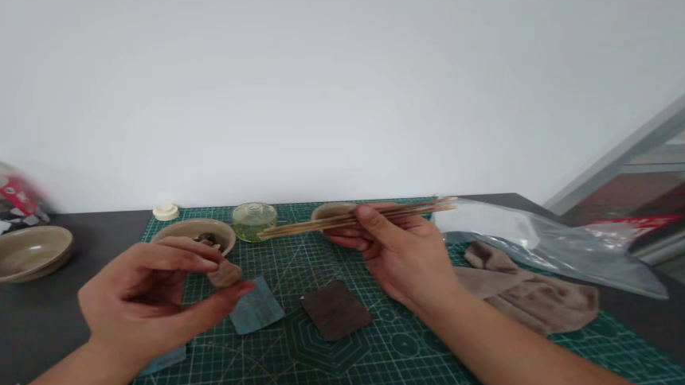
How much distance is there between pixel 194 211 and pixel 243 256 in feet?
0.55

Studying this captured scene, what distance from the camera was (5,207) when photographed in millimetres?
266

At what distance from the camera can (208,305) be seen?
0.12m

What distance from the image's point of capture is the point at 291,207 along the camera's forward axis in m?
0.47

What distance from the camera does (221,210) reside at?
1.387 feet

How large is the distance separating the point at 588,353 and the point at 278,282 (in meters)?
0.34

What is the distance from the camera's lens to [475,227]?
44.1cm

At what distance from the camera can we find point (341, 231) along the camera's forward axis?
0.821 feet

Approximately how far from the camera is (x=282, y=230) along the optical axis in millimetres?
230

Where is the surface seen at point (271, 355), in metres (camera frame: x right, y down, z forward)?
(-0.069, 0.220, 0.220)

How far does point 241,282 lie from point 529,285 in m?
0.39

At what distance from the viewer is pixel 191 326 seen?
0.12 meters

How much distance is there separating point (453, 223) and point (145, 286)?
1.450 feet

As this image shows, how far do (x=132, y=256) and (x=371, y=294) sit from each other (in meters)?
0.29

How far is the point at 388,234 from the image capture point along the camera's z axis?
23.4cm

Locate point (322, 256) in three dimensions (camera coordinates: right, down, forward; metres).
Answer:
(-0.030, 0.128, 0.365)

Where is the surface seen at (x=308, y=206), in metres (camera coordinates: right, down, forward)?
(-0.068, 0.038, 0.482)

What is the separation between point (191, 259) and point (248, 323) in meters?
0.18
